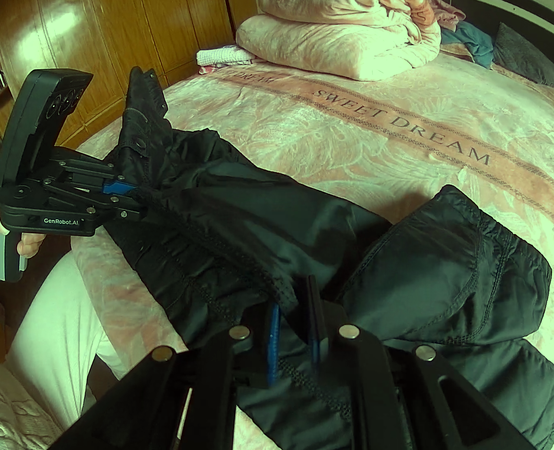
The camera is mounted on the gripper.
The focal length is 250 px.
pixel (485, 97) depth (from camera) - 475 millimeters.
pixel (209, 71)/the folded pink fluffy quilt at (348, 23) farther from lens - Pixel (209, 71).
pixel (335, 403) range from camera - 153 millimeters.
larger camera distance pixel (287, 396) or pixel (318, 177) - Pixel (318, 177).
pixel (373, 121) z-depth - 420 millimeters.
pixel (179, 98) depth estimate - 704 millimeters.
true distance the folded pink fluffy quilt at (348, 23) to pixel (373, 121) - 397 millimeters.
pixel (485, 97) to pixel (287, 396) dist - 863 millimeters.
